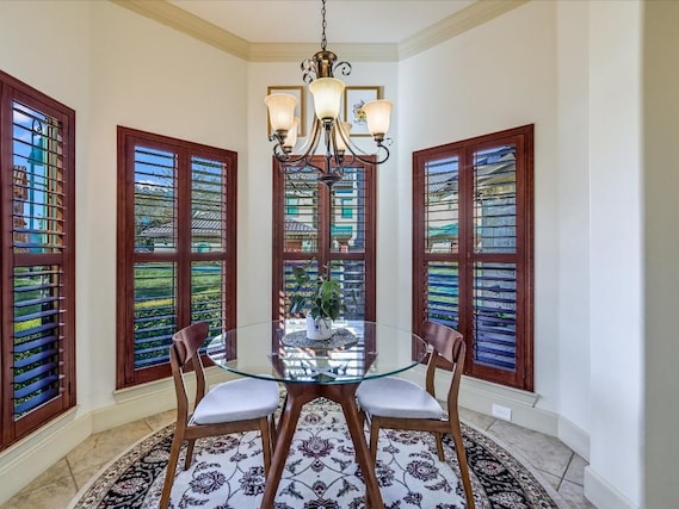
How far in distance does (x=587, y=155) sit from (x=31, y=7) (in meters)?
3.63

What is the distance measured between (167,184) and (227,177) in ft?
1.87

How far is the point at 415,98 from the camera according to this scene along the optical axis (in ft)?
11.4

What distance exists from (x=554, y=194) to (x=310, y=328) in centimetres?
199

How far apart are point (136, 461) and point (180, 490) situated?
48 cm

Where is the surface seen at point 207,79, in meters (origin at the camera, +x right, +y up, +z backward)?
(-1.20, 1.59, -3.24)

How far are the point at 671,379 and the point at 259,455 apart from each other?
226 cm

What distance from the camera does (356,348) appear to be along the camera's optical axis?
2190 millimetres

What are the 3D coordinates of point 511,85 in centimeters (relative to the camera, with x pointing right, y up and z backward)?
(133, 132, -290)

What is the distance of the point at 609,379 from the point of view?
6.34 ft

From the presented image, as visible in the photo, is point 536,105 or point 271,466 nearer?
point 271,466

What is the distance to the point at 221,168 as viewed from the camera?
3359mm

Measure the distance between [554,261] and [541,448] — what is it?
4.25ft

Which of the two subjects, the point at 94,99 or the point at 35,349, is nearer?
the point at 35,349

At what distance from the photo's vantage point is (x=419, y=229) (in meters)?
3.45

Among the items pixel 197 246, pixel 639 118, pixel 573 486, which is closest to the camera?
pixel 639 118

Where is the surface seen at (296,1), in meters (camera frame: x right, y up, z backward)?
(-0.35, 2.04, -2.92)

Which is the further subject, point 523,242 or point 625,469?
point 523,242

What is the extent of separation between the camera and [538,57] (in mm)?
2754

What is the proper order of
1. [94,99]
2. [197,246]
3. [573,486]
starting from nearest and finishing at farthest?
[573,486] < [94,99] < [197,246]

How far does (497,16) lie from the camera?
2.98 metres

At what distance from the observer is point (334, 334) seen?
7.92 ft

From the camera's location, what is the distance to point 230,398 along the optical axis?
79.9 inches
